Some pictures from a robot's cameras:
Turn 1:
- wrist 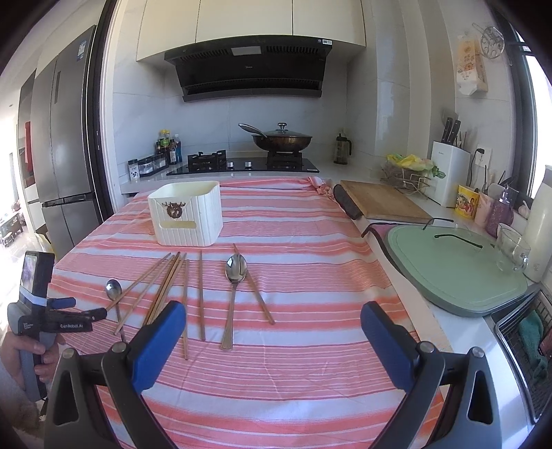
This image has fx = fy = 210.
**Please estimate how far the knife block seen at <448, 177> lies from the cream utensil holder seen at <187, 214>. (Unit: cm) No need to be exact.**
About 89 centimetres, straight-line.

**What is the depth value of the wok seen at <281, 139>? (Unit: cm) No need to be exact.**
That's 94 centimetres.

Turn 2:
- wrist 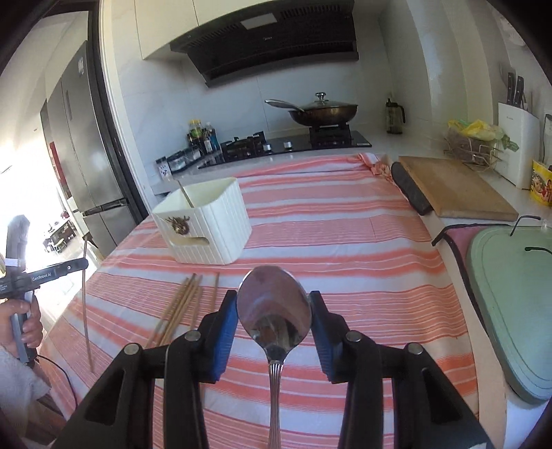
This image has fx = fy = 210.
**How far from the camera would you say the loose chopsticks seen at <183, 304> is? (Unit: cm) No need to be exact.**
32 centimetres.

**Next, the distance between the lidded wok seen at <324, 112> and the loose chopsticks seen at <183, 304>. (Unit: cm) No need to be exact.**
approx 82 centimetres

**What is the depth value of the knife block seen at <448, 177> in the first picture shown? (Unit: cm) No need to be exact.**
58 centimetres or so.

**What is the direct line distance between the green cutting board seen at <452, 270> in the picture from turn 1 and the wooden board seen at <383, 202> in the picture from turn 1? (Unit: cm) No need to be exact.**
Roughly 31 centimetres in a straight line.

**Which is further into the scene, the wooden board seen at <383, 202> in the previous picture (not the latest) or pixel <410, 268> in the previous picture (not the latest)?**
That's the wooden board seen at <383, 202> in the previous picture (not the latest).

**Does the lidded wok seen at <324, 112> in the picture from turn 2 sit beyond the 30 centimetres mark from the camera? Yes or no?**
Yes

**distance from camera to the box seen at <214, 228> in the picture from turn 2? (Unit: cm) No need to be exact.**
Maybe 34 centimetres.

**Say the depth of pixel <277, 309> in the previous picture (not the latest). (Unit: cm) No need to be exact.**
Looks like 32 centimetres.

